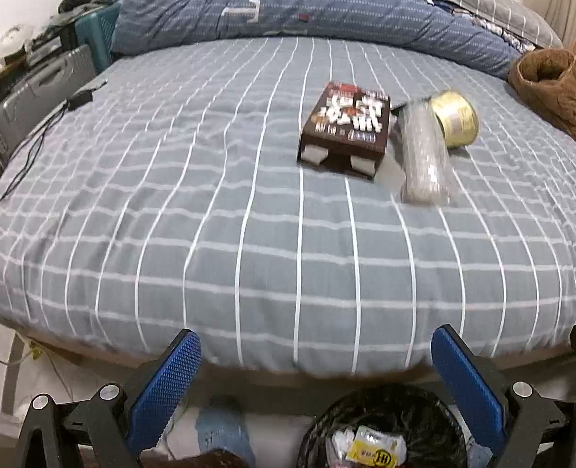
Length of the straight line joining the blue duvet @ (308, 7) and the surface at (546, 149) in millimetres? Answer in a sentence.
The distance from the blue duvet @ (308, 7) to the surface at (546, 149) is 782 mm.
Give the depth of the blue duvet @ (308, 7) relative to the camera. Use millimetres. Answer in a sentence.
The depth of the blue duvet @ (308, 7) is 705 mm.
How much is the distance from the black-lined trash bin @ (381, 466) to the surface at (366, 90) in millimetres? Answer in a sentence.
The straight-line distance between the black-lined trash bin @ (381, 466) and the surface at (366, 90) is 711 mm.
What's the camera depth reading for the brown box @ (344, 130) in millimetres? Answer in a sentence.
From the viewpoint of this photo, the brown box @ (344, 130) is 296 mm away.
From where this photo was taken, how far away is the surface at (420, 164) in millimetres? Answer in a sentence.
The surface at (420, 164) sits 269 mm from the camera.
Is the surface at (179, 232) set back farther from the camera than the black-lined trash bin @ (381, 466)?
no
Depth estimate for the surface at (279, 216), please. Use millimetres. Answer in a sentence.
Seen from the camera, the surface at (279, 216) lies at a depth of 264 mm.
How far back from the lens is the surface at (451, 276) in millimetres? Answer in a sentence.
In this image, the depth of the surface at (451, 276) is roughly 222 mm.
